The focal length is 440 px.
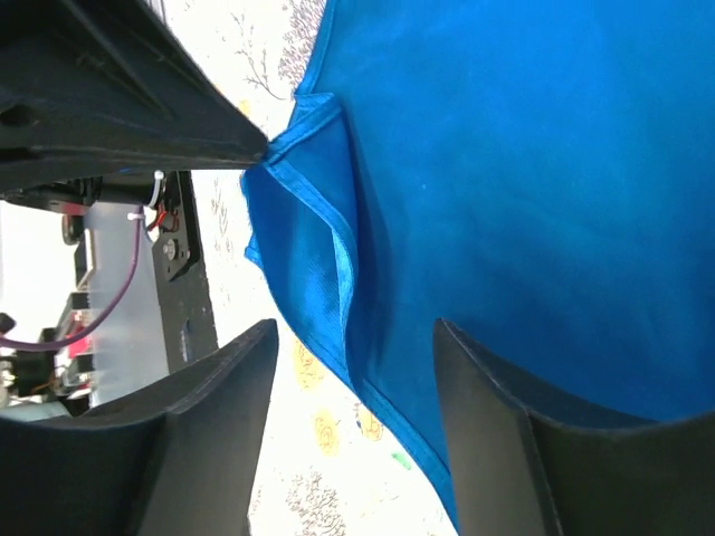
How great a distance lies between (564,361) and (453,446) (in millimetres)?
47

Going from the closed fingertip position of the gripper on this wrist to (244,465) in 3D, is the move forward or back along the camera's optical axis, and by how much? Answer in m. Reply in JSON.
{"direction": "back", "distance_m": 0.041}

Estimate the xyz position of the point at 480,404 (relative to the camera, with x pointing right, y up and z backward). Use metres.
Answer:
(0.026, -0.028, -0.092)

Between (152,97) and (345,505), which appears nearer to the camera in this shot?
(152,97)

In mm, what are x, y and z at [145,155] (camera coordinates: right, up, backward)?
(-72, 40, -148)

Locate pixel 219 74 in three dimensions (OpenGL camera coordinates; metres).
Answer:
(-0.105, 0.150, -0.329)

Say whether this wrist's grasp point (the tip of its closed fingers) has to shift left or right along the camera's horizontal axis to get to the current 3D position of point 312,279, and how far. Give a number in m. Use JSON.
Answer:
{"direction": "left", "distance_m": 0.022}

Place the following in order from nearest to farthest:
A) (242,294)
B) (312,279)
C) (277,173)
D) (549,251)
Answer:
1. (549,251)
2. (277,173)
3. (312,279)
4. (242,294)

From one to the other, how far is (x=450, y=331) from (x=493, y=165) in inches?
2.56

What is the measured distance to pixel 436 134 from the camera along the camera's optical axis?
0.174m

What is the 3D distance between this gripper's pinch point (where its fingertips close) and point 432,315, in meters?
0.042

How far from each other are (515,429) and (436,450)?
11.3 cm

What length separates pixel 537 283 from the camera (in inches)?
5.65

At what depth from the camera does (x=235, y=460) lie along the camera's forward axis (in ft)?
0.328

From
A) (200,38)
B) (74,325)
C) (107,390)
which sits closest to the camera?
(200,38)

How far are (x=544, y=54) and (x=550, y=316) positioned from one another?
85 millimetres

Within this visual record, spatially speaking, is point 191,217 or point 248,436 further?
point 191,217

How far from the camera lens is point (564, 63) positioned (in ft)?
0.445

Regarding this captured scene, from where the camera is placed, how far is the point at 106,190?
0.372 m

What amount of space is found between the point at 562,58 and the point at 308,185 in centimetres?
9.9

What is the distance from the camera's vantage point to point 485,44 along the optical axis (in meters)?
0.156

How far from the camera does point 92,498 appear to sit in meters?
0.053

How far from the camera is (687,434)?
3.9 cm

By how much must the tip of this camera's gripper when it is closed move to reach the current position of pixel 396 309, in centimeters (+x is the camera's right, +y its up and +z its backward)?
(1.8, 0.3, -4.2)

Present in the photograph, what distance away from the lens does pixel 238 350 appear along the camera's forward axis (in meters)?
0.112

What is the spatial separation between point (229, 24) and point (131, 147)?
22.4 centimetres

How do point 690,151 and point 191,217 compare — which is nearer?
point 690,151
